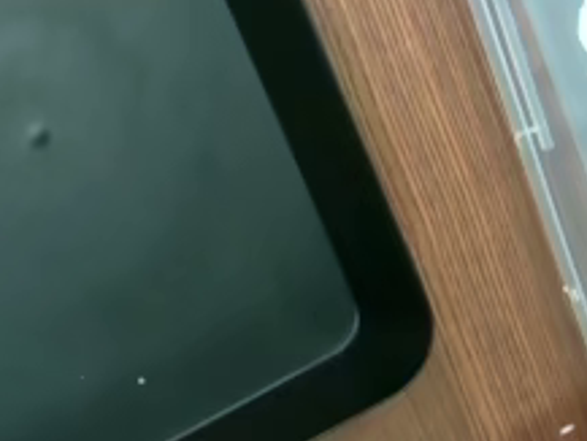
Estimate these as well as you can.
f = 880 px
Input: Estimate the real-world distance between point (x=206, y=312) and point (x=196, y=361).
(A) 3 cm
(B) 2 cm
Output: B
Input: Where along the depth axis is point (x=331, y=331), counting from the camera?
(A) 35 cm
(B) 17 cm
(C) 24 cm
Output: A
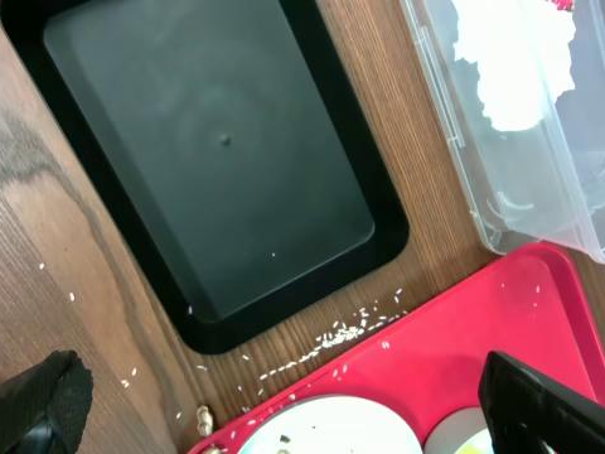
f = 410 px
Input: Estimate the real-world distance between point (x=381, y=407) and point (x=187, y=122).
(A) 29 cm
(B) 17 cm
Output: A
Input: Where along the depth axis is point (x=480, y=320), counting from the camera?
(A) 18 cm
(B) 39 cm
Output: B
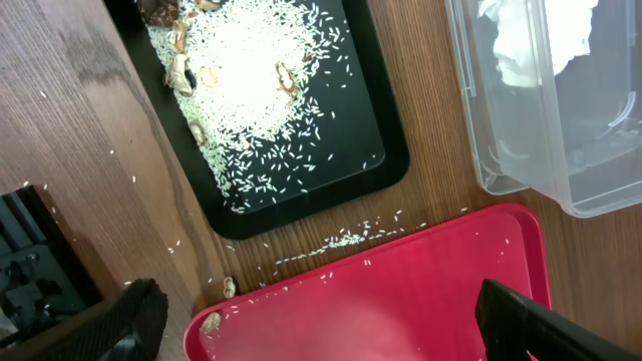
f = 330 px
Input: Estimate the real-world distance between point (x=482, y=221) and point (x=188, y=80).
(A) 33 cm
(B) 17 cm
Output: A
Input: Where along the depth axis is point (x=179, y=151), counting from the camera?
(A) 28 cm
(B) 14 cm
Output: A
